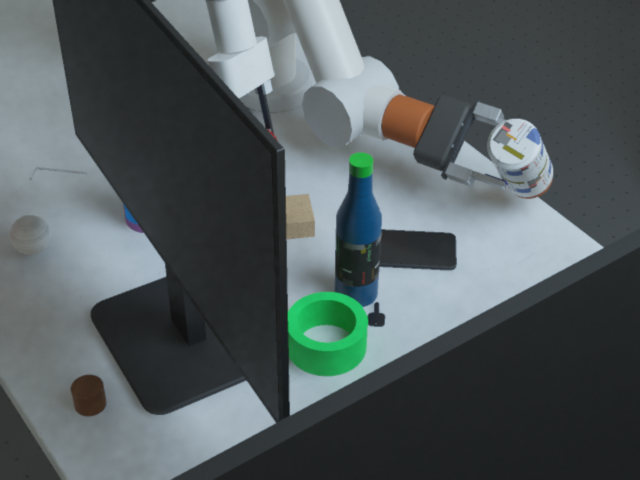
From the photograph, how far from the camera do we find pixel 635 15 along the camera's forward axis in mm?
3742

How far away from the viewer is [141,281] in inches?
62.22

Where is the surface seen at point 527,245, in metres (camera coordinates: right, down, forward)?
(0.299, 0.008, 1.640)

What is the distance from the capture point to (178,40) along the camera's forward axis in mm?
1082

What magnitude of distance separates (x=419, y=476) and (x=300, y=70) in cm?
93.3

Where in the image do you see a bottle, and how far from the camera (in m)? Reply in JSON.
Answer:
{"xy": [358, 235], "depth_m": 1.456}

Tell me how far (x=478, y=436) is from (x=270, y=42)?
0.829 meters

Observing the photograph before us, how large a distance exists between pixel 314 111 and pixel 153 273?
0.345 m

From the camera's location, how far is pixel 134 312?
1.521 metres

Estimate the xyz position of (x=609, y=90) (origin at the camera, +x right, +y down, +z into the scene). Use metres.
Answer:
(0.871, -0.450, 3.418)

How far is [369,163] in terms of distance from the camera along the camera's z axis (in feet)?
4.615

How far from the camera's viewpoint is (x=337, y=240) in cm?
148.7

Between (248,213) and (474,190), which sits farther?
(474,190)

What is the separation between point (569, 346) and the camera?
118.5 cm

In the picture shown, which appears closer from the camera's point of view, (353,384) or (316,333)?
(353,384)

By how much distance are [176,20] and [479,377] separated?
120.1 centimetres

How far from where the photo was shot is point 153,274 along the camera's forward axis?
1.591 m

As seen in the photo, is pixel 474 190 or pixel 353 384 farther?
pixel 474 190

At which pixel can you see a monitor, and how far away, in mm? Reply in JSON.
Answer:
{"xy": [185, 208], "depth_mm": 1244}
